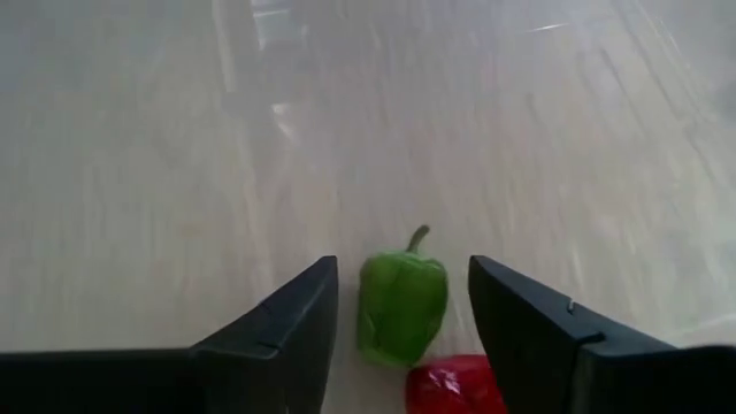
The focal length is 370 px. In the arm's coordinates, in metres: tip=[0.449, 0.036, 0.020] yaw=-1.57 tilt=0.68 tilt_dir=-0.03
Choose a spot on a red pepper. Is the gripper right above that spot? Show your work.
Red pepper: pixel (455, 385)
Going straight down, the gripper lands at: (411, 271)
Gap right in the picture: about 0.012 m
Gap up in the picture: about -0.031 m
Picture right, in the arm's axes = (cos(yaw), sin(yaw)) = (cos(-1.57), sin(-1.57)) = (0.001, -1.000)
Picture up, in the arm's axes = (-sin(yaw), cos(yaw)) = (1.000, 0.001)
Move = gap right * picture right + gap up * picture up = 0.012 * (0.001, -1.000) + (-0.031) * (1.000, 0.001) = (-0.031, -0.012) m
Target = tip + move = (0.449, 0.036) + (-0.031, -0.012) = (0.418, 0.024) m
Length of the move = sqrt((-0.031)^2 + (-0.012)^2) = 0.033 m
Lined up (within 0.02 m)? 0.033 >= 0.02, so no
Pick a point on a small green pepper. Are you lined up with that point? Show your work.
Small green pepper: pixel (401, 305)
Going straight down, the gripper lands at: (411, 271)
Gap right in the picture: about -0.003 m
Gap up in the picture: about -0.009 m
Picture right, in the arm's axes = (cos(yaw), sin(yaw)) = (cos(-1.57), sin(-1.57)) = (0.001, -1.000)
Picture up, in the arm's axes = (-sin(yaw), cos(yaw)) = (1.000, 0.001)
Move = gap right * picture right + gap up * picture up = -0.003 * (0.001, -1.000) + (-0.009) * (1.000, 0.001) = (-0.009, 0.003) m
Target = tip + move = (0.449, 0.036) + (-0.009, 0.003) = (0.440, 0.039) m
Length of the move = sqrt((-0.009)^2 + 0.003^2) = 0.009 m
Lined up (within 0.02 m)? 0.009 < 0.02, so yes
